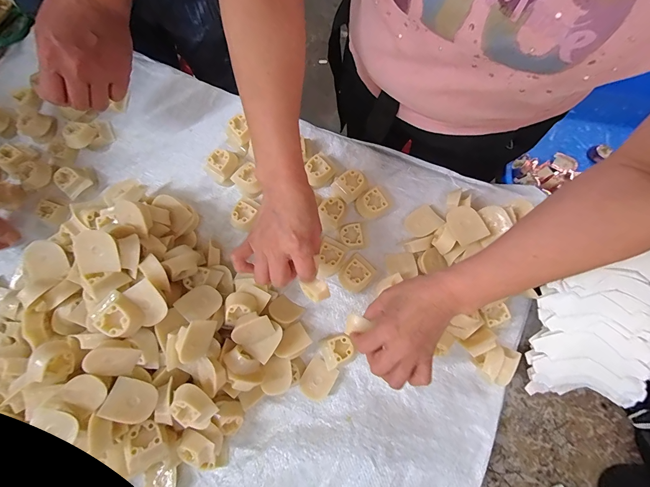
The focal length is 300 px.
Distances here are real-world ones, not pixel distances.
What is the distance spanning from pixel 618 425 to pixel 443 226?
0.334 m

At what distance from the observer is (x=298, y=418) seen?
39.7 centimetres

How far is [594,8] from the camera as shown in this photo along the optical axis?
152 mm

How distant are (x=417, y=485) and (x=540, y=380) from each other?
0.197 m

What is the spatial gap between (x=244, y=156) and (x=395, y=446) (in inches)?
17.52

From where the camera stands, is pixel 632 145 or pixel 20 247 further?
pixel 20 247

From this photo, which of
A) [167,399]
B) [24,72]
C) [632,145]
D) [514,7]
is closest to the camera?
[514,7]

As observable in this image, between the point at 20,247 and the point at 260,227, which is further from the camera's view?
the point at 20,247

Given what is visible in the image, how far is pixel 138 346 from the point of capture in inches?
13.16

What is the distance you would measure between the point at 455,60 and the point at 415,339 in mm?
243

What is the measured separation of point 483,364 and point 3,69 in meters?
0.859

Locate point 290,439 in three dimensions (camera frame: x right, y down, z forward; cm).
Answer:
(-4.3, 24.9, 38.7)

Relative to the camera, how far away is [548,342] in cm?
37.4

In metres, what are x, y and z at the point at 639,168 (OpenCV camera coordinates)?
(0.229, -0.054, 0.222)

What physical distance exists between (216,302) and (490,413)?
0.363m

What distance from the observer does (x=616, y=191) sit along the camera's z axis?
0.226 meters

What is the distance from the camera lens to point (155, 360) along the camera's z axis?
345 millimetres

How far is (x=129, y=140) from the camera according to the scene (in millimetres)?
477

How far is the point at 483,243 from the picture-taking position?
1.224ft

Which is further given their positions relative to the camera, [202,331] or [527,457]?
[527,457]

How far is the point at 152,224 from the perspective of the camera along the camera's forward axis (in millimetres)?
366

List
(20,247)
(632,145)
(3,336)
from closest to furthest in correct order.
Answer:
(632,145)
(3,336)
(20,247)

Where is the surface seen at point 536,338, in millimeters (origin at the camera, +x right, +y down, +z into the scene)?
(265, 120, 383)
